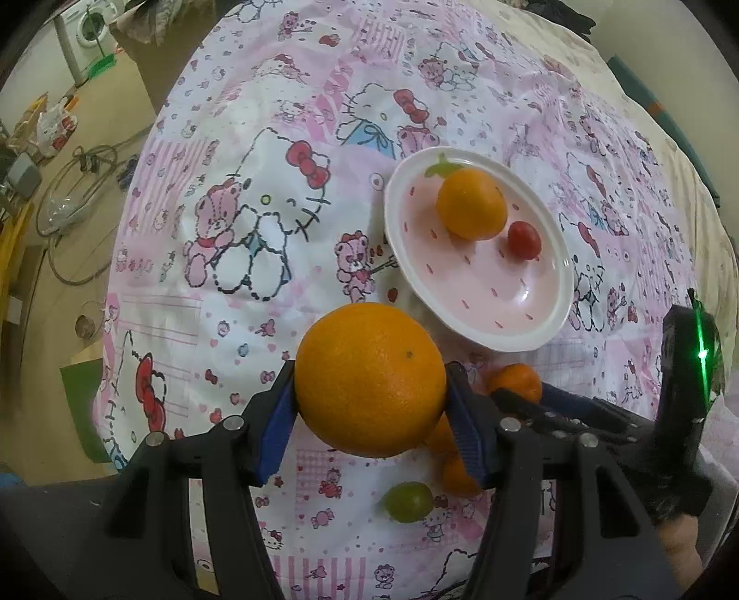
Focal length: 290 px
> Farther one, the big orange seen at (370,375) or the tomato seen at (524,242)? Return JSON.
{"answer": "tomato"}
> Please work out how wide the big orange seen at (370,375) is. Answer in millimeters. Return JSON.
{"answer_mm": 55}
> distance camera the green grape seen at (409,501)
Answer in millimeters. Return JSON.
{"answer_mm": 143}
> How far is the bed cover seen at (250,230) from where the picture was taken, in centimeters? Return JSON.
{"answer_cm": 17.7}
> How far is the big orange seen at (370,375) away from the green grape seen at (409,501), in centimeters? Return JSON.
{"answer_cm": 11.7}
